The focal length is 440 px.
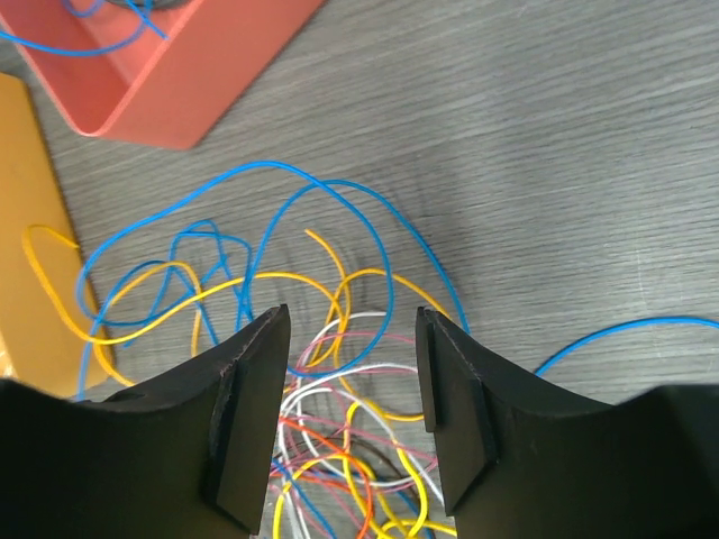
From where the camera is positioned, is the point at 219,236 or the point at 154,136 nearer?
the point at 154,136

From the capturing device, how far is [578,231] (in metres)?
0.18

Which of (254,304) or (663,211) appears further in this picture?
(254,304)

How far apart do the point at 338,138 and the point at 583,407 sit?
6.79 inches

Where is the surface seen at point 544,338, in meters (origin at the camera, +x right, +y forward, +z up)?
(0.080, 0.192, -0.031)

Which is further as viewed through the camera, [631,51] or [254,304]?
[254,304]

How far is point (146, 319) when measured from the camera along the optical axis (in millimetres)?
261

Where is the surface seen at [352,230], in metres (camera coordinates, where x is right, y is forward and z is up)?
(-0.004, 0.214, 0.019)

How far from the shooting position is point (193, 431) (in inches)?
2.60

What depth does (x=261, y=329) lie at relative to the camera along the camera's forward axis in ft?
0.39

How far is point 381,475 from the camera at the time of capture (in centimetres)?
22.3

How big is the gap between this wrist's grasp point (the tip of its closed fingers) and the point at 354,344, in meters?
0.07

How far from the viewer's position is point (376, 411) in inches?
8.21

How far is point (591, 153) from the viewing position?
178 millimetres

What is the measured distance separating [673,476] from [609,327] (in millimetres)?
169

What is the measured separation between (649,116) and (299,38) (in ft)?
0.52

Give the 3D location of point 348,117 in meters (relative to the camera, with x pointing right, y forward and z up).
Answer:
(-0.006, 0.208, 0.072)

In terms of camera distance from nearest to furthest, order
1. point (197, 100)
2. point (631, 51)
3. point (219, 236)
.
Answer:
1. point (631, 51)
2. point (197, 100)
3. point (219, 236)

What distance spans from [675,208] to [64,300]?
1.012 feet

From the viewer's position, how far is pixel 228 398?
83 mm

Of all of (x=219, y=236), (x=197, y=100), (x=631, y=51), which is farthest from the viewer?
(x=219, y=236)

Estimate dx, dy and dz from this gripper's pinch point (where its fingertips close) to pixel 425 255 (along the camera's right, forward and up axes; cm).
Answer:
(3.2, 5.5, 2.4)

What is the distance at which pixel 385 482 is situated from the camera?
0.22 metres

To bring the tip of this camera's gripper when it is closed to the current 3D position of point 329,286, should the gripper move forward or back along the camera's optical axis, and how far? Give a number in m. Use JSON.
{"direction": "forward", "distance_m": 0.072}

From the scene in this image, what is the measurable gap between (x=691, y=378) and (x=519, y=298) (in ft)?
0.24

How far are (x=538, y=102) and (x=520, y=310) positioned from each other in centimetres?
8.9

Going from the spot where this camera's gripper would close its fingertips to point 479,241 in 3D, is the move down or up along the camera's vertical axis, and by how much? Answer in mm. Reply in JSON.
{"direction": "up", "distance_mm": 30}
